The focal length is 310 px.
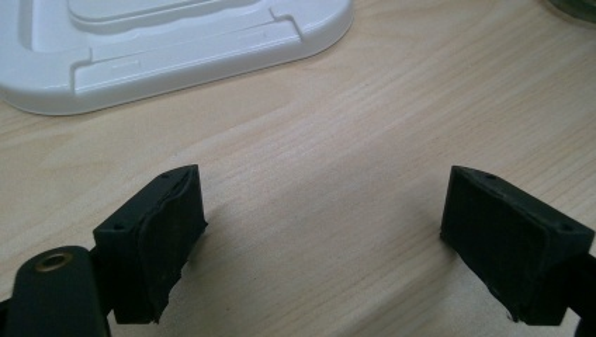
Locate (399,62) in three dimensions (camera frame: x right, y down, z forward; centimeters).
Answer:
(4.7, -4.9, 14.0)

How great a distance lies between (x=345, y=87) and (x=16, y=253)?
0.437ft

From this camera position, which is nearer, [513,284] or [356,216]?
[513,284]

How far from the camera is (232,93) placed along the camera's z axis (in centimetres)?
13.1

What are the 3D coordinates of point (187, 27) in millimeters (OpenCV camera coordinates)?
(-51, -66, 141)

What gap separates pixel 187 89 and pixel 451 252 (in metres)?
0.121

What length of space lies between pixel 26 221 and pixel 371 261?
0.388ft

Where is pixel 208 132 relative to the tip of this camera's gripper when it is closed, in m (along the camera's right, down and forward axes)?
(-0.045, -0.022, 0.008)

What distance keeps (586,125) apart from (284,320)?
0.140 meters

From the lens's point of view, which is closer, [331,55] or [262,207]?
[262,207]

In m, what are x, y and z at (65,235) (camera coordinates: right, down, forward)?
(-0.079, 0.022, 0.102)

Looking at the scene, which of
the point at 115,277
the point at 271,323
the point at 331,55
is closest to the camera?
the point at 115,277

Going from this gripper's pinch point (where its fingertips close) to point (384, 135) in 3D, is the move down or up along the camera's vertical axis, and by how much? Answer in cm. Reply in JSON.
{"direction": "up", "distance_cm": 2.1}

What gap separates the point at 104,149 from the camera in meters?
0.118

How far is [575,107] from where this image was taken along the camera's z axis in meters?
0.127

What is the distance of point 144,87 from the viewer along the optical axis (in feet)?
0.410

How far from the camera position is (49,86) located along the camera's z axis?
4.62 inches

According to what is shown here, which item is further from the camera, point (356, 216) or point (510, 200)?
point (356, 216)

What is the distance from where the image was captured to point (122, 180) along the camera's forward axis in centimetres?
11.2

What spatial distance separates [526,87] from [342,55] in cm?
8.2

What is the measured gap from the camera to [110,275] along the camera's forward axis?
62 mm

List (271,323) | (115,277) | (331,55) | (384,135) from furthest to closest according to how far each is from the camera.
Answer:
(331,55), (384,135), (271,323), (115,277)

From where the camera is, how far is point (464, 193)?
80 millimetres

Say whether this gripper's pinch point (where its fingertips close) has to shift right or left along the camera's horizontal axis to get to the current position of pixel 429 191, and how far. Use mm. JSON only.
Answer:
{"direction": "right", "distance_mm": 38}

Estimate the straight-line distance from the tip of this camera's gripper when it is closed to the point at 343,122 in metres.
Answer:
0.029

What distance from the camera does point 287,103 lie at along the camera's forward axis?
12.8 cm

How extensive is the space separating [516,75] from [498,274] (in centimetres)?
10.8
